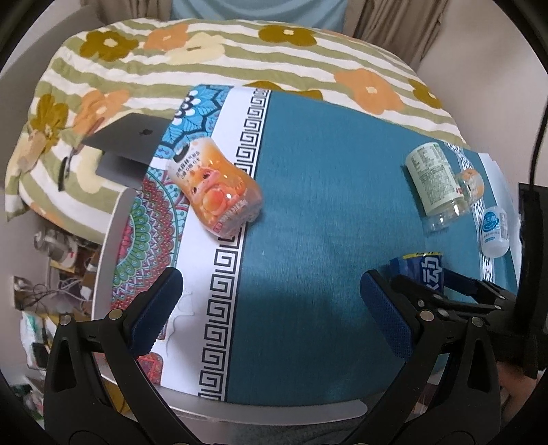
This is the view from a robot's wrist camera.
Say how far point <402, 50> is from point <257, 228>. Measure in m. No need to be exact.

around 1.56 metres

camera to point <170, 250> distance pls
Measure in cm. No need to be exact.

around 19 centimetres

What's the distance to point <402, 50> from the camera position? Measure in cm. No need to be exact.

around 90 centimetres

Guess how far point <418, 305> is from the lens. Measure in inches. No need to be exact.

around 4 inches

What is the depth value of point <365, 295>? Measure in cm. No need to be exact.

around 10 centimetres

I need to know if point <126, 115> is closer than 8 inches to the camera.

no

